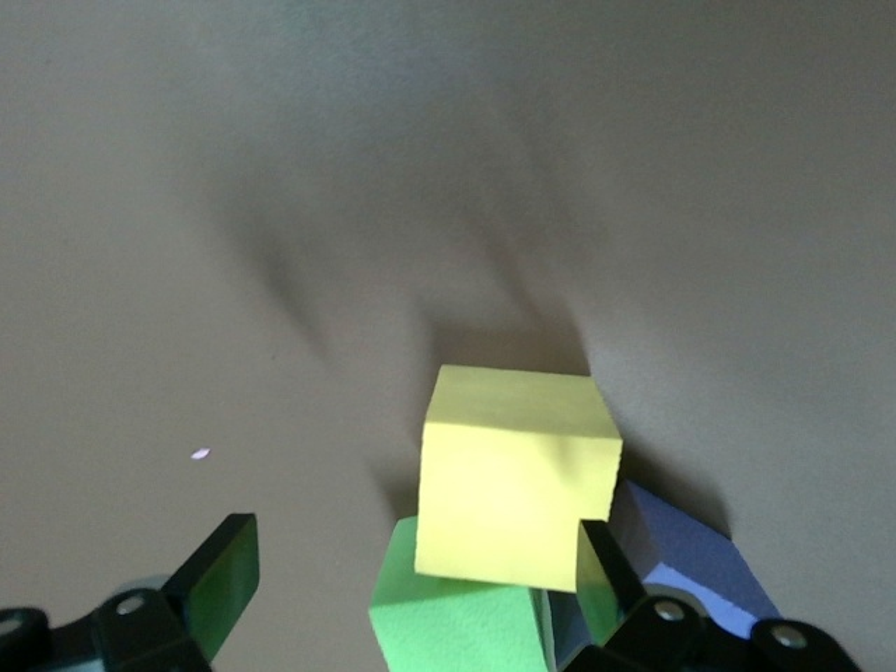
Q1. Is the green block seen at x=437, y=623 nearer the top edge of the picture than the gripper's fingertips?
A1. No

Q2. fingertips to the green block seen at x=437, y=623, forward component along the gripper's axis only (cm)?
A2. 3.2 cm

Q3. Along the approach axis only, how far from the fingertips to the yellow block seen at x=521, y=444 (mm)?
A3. 15 mm

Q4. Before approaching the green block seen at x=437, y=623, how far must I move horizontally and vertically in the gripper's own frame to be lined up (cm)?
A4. 0.5 cm to the right, then 4.5 cm down

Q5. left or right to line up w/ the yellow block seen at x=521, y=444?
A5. Right

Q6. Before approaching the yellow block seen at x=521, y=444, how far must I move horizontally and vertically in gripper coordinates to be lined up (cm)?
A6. 3.3 cm to the right, then 2.8 cm up

